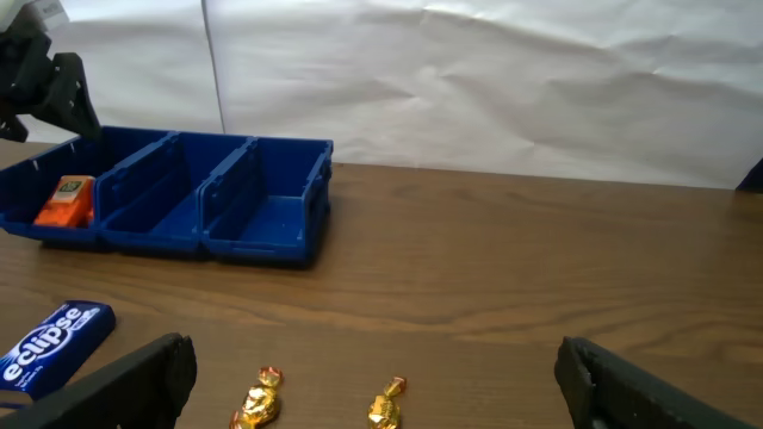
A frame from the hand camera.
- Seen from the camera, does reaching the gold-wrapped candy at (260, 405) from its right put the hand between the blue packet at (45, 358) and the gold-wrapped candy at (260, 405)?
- no
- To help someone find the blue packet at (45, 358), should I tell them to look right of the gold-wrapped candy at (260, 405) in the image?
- no
